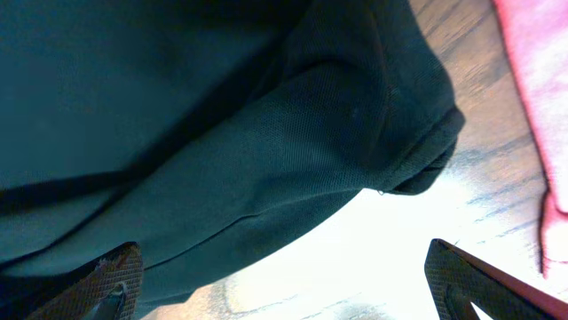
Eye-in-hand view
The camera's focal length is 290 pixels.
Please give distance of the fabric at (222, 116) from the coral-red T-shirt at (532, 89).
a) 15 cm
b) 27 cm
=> a
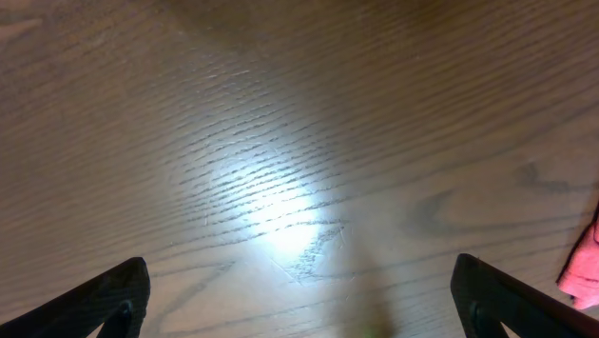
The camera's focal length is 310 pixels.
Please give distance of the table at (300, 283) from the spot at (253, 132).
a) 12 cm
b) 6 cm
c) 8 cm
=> a
